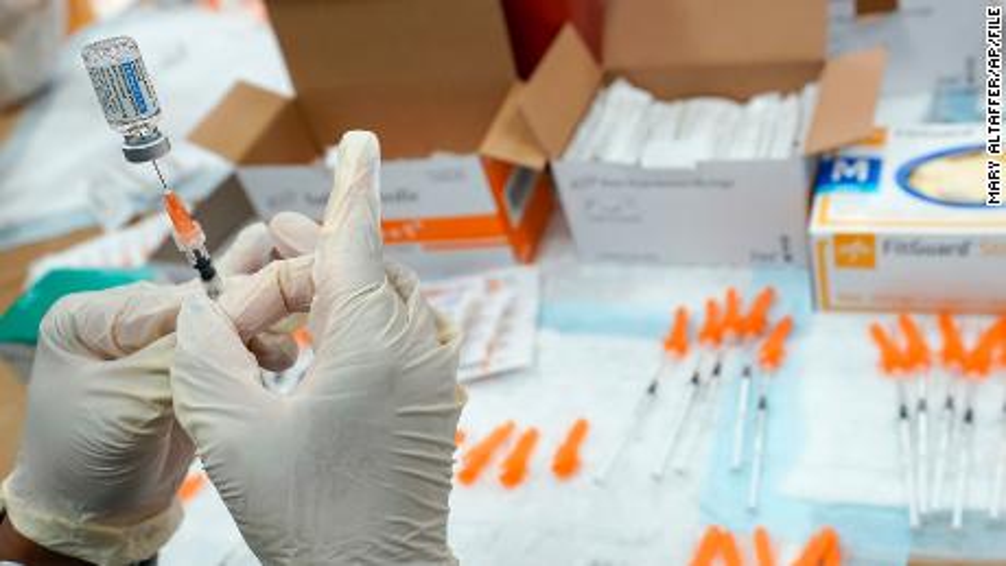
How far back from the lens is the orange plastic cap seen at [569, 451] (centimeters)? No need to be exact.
94 centimetres.
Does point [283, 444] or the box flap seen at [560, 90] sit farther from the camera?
The box flap seen at [560, 90].
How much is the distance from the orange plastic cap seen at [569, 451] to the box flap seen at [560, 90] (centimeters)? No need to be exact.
26 centimetres.
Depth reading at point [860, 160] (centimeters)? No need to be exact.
99 centimetres.
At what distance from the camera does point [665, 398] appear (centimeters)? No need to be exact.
97 centimetres.
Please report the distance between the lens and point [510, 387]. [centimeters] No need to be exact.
101 centimetres.
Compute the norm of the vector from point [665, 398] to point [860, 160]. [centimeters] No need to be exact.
19 centimetres.
